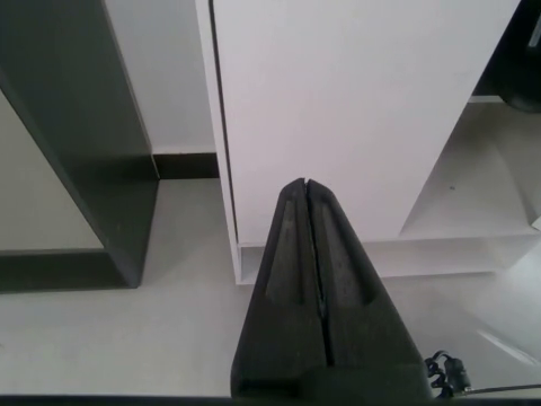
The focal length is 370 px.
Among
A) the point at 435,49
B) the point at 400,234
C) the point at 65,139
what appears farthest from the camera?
the point at 400,234

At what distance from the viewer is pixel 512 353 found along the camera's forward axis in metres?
0.531

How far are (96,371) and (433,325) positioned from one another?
19.51 inches

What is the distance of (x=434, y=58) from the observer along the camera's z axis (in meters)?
0.292

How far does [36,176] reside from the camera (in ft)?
1.229

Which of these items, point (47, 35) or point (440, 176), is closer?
point (47, 35)

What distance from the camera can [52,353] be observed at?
52.3cm

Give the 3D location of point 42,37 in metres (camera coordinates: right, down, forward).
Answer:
(-0.209, -0.151, 0.340)

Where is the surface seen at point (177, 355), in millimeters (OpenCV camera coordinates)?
(-132, 218, 524)

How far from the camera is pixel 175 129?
64.2cm

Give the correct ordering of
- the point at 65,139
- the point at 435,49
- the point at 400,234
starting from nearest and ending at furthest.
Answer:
the point at 435,49
the point at 65,139
the point at 400,234

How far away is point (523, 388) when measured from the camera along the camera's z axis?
50.0 cm

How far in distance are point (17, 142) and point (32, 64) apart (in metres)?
0.071

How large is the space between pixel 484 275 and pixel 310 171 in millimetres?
413

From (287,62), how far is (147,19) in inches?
12.04

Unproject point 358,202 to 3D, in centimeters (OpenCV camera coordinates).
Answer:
(10.5, -0.1, 43.3)

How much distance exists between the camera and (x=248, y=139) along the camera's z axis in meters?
0.350

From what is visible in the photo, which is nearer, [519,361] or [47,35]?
[47,35]

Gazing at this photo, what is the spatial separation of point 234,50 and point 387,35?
115 millimetres

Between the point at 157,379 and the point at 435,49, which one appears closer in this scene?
the point at 435,49

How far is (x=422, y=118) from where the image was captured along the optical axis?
0.340 meters

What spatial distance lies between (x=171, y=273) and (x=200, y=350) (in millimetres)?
135

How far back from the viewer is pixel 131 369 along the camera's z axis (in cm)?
51.1
